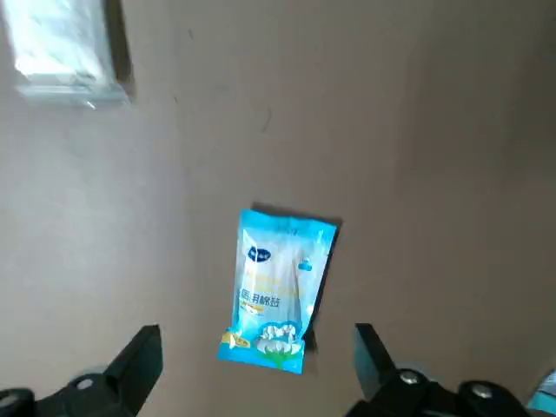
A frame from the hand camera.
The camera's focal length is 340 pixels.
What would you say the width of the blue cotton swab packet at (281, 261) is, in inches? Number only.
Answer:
3.4
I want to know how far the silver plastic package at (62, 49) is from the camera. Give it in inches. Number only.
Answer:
10.9
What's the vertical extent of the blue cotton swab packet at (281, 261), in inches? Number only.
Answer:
0.7
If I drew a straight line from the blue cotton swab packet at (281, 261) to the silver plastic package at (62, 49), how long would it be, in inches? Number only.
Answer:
10.6
